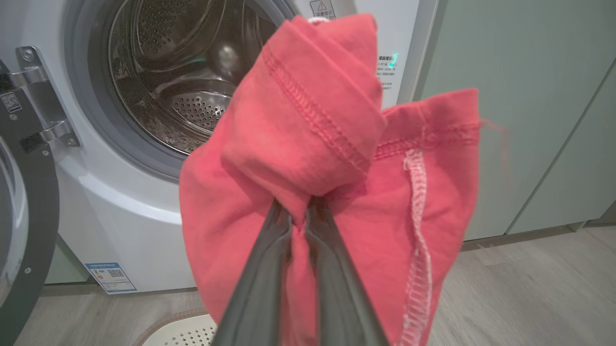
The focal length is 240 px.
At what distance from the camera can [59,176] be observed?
1.160ft

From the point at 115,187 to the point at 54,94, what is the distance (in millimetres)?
163

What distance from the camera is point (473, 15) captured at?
321 mm

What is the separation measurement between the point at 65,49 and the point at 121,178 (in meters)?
0.199

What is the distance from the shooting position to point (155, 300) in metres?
0.564

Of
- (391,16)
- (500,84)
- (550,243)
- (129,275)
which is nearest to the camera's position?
(391,16)

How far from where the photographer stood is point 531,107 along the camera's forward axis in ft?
1.404

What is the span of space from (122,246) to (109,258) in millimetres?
54

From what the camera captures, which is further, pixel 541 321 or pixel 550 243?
pixel 550 243

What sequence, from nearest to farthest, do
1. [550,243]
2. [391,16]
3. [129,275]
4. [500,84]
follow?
1. [391,16]
2. [500,84]
3. [129,275]
4. [550,243]

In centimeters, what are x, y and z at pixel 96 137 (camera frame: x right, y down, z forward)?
(-31.4, -4.1, 34.5)

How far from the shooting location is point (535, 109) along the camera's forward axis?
1.419ft

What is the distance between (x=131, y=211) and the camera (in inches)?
16.11

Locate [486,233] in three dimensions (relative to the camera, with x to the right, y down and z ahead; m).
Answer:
(0.498, 0.189, 0.640)

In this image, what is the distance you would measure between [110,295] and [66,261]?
166 millimetres

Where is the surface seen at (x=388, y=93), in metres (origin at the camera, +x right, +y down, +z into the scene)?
(0.123, -0.108, 0.356)

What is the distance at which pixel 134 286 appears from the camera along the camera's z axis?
1.742 feet

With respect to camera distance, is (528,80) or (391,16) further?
(528,80)

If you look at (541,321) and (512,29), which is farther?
(541,321)

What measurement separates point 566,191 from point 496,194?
254 millimetres

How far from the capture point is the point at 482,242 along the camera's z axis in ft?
2.459

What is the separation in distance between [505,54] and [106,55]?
23.48 inches

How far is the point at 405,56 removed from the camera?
0.332m
